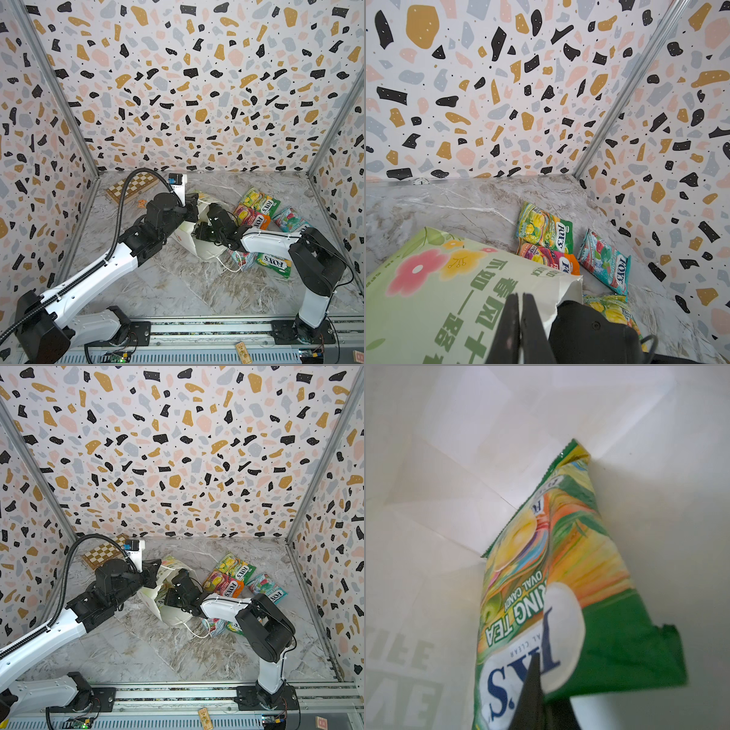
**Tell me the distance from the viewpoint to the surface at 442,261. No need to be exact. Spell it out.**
nine inches

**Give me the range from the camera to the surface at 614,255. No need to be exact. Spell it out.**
twenty-three inches

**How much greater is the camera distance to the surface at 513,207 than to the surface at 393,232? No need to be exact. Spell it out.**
eight inches

